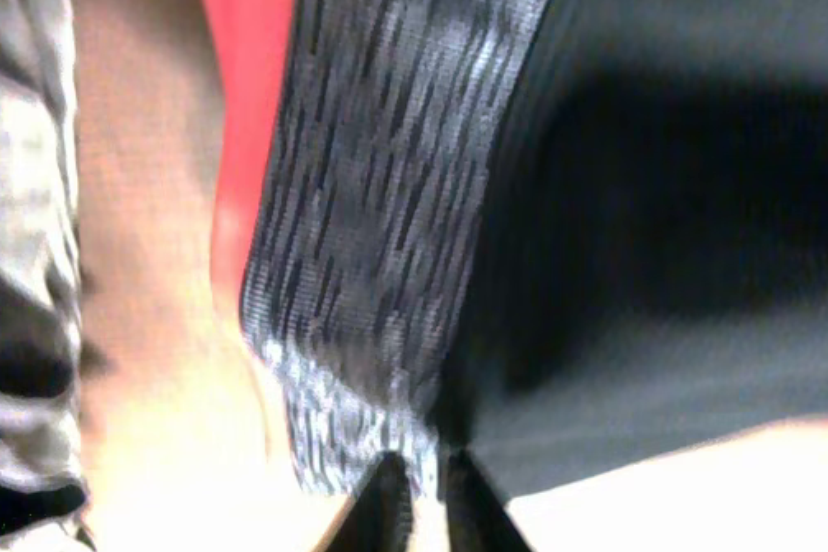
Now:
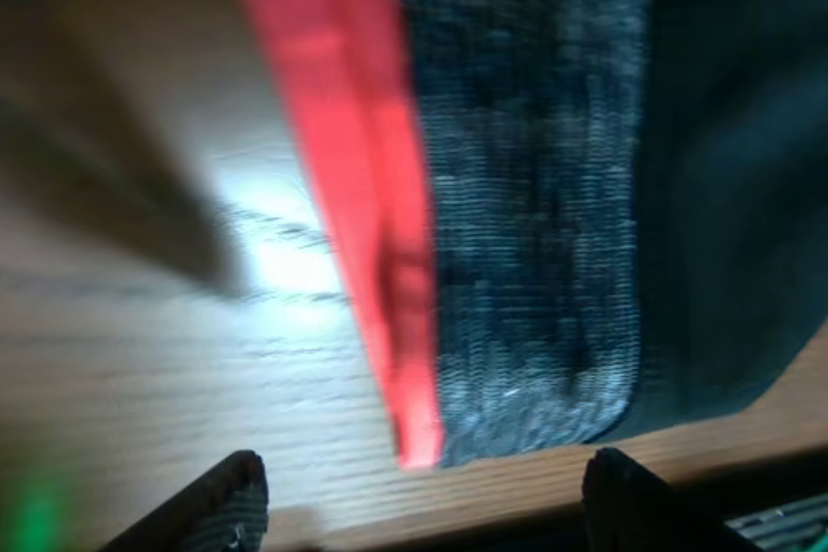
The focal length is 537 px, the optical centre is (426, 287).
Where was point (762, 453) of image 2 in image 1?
out of view
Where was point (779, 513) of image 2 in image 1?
out of view
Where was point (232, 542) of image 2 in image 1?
on the gripper
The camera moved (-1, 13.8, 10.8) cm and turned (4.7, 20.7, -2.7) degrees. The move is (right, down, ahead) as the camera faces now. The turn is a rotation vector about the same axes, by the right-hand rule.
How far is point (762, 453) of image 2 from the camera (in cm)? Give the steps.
Same point in image 1: out of view, so can't triangulate
Depth by eye: about 25.1 cm
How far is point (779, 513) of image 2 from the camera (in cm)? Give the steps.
Same point in image 1: out of view, so can't triangulate
Depth by eye: about 25.0 cm
